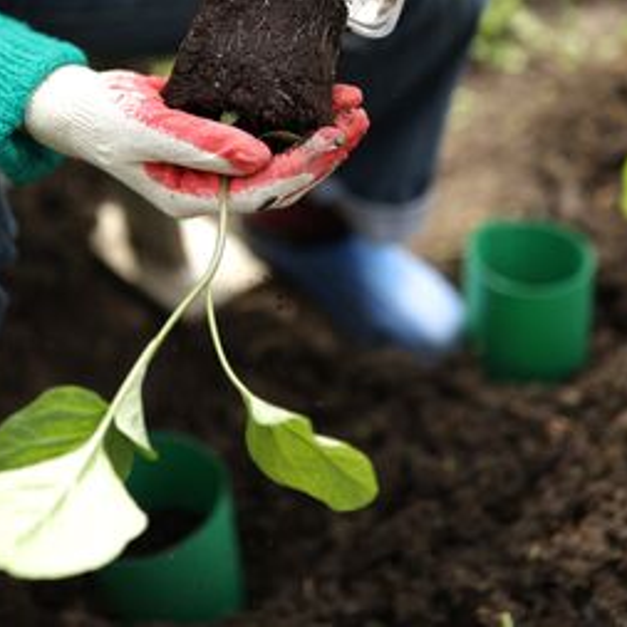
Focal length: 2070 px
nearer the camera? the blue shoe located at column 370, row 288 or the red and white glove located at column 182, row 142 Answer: the red and white glove
